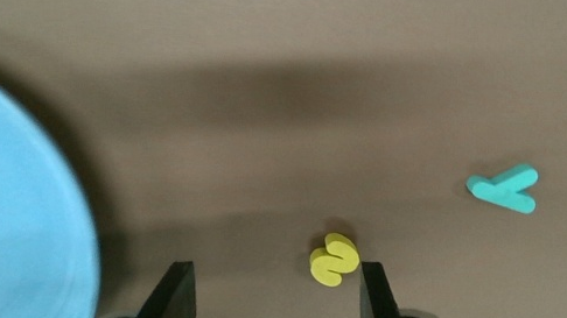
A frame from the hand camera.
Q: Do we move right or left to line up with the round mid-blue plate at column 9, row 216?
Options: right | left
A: left
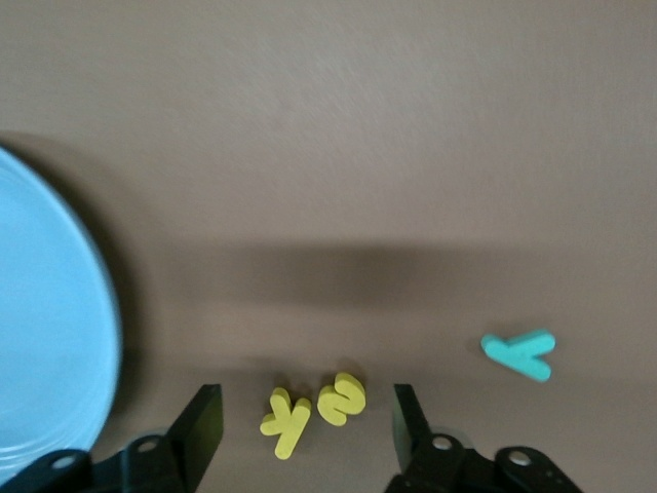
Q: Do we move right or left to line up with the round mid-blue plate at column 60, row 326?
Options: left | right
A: left
